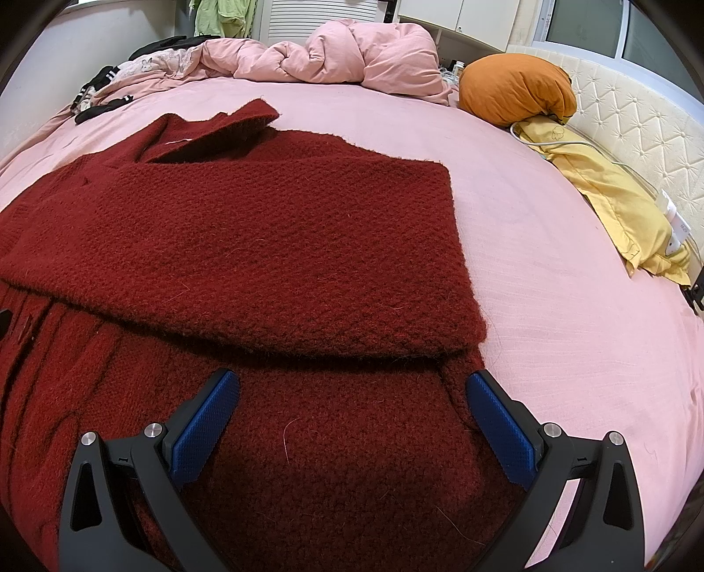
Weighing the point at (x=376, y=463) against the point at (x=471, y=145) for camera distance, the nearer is the point at (x=376, y=463).
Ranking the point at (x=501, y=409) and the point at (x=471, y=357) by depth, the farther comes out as the point at (x=471, y=357).
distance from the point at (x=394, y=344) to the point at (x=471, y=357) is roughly 37 mm
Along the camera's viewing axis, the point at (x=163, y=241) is 114 mm out.
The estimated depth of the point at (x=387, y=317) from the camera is 101 mm.
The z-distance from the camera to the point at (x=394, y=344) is 97 mm.
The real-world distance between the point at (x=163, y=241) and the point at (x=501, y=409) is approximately 166 mm.
